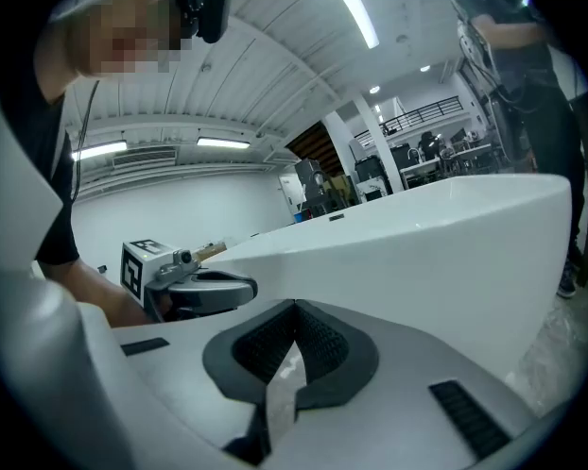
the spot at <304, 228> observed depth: 1.09 m
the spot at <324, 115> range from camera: 2.70 m
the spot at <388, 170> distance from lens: 2.28 m
